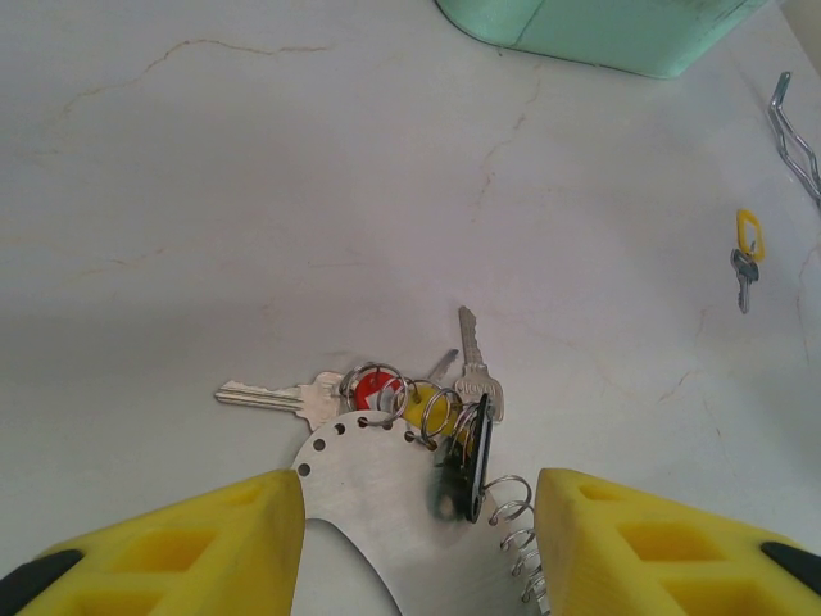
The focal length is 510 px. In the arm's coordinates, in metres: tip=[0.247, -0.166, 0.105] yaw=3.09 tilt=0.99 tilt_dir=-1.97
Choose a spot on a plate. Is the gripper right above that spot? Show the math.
Plate: at (372, 501)
Going straight down, the gripper lands at: (294, 523)
Error right in the picture ≈ 0.027 m
Error up in the picture ≈ 0.007 m
Picture right, in the arm's axes = (cos(yaw), sin(yaw)) = (cos(3.09), sin(3.09)) = (-0.999, 0.052)
Picture up, in the arm's axes = (-sin(yaw), cos(yaw)) = (-0.052, -0.999)
Move = error right × picture right + error up × picture up = 0.027 × (-0.999, 0.052) + 0.007 × (-0.052, -0.999) = (-0.027, -0.006) m
New position = tip + move = (0.247, -0.166) + (-0.027, -0.006) = (0.220, -0.172) m
Distance to move = √((-0.027)² + (-0.006)²) = 0.028 m
Lined up (within 0.02 m)? 0.028 ≥ 0.02, so no
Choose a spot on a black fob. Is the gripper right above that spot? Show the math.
Black fob: at (481, 458)
Going straight down, the gripper lands at: (294, 523)
Error right in the picture ≈ 0.065 m
Error up in the picture ≈ 0.022 m
Picture right, in the arm's axes = (cos(yaw), sin(yaw)) = (cos(3.09), sin(3.09)) = (-0.999, 0.052)
Picture up, in the arm's axes = (-sin(yaw), cos(yaw)) = (-0.052, -0.999)
Move = error right × picture right + error up × picture up = 0.065 × (-0.999, 0.052) + 0.022 × (-0.052, -0.999) = (-0.066, -0.019) m
New position = tip + move = (0.247, -0.166) + (-0.066, -0.019) = (0.181, -0.185) m
Distance to move = √((-0.066)² + (-0.019)²) = 0.069 m
Lined up (within 0.02 m)? 0.069 ≥ 0.02, so no
